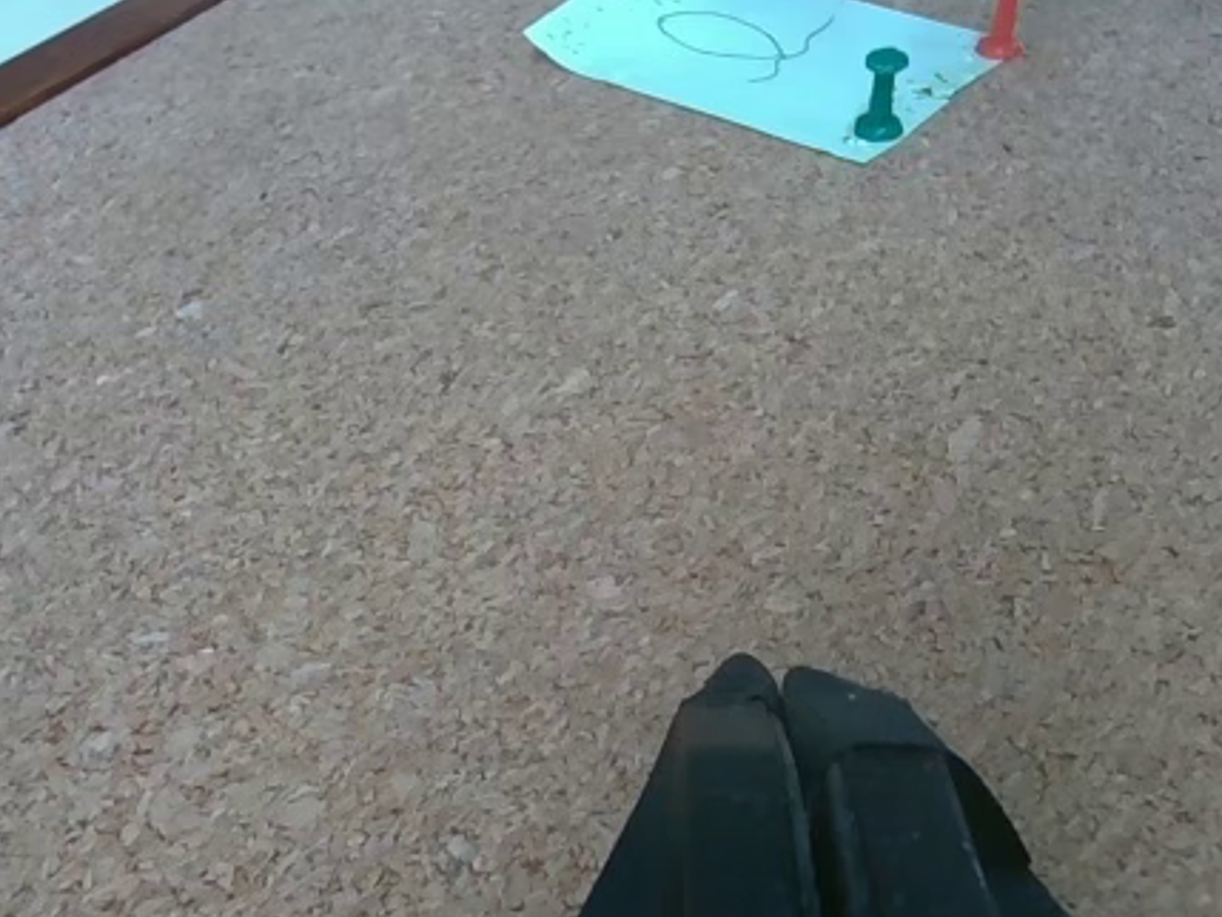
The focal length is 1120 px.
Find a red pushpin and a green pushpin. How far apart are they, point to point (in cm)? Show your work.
Red pushpin: pixel (1004, 18), depth ≈ 19.2 cm
Green pushpin: pixel (881, 98), depth ≈ 17.9 cm
Gap in the image plane ≈ 3.1 cm
Depth gap = 19.2 - 17.9 = 1.3 cm
Straight-line distance = √(gap in the image plane² + depth gap²) = √(3.1² + 1.3²) = 3.4 cm
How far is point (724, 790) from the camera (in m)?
0.073
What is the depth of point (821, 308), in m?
0.152
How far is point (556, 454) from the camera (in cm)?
13.7
